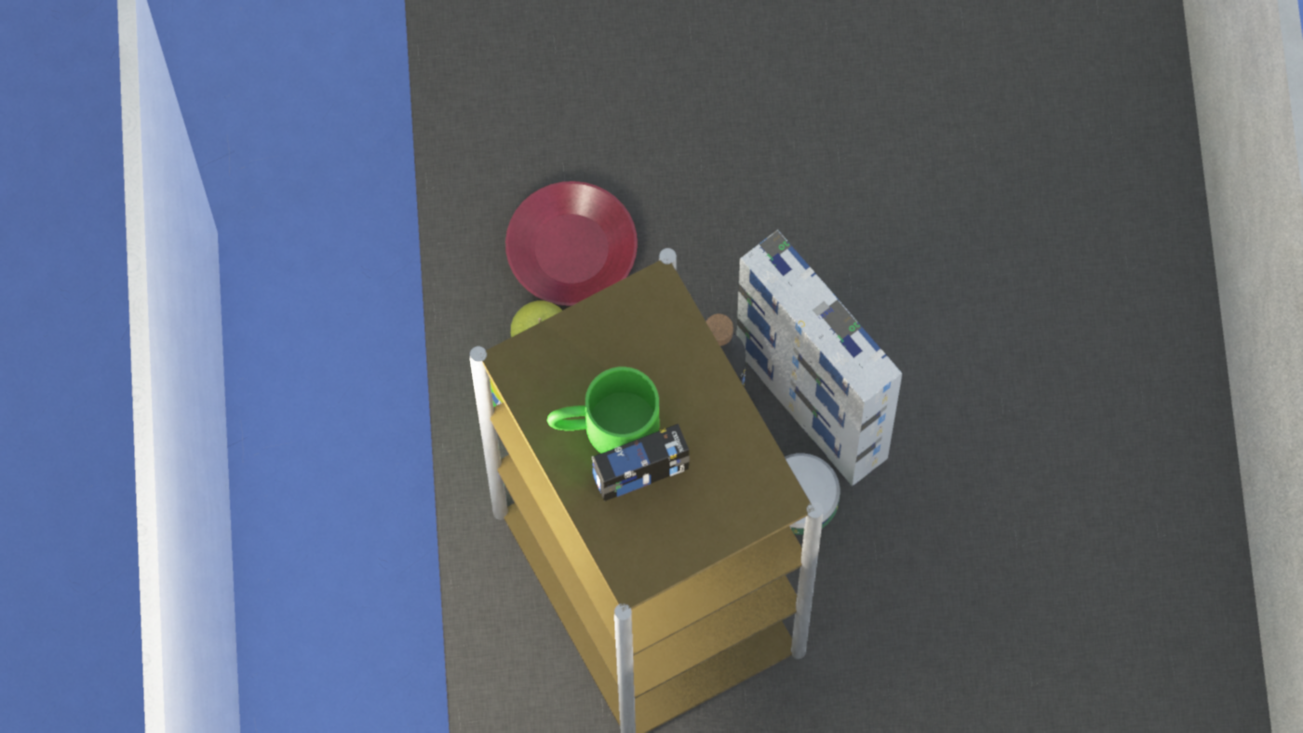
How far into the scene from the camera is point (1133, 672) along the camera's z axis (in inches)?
180.45

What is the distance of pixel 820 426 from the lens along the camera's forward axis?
15.062 feet

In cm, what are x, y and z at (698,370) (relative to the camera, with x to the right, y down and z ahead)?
(4.6, 0.4, 409.6)

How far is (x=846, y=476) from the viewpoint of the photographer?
4642 mm

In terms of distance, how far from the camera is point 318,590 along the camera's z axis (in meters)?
5.443

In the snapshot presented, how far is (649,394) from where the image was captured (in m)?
4.051

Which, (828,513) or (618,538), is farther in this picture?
(828,513)

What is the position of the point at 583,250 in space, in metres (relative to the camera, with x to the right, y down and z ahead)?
(-0.077, -0.130, 4.730)

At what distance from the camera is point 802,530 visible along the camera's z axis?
4612 mm

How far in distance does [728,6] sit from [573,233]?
0.327m

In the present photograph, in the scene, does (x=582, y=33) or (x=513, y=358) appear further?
(x=582, y=33)

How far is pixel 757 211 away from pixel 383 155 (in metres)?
1.003

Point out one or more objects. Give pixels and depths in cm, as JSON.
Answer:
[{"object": "box", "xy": [816, 358], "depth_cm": 440.4}]

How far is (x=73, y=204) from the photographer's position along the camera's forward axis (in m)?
5.606

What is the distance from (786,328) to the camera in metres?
4.430

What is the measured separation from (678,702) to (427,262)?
22.81 inches

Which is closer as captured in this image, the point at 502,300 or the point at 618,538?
the point at 618,538

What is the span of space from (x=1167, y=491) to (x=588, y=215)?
714mm
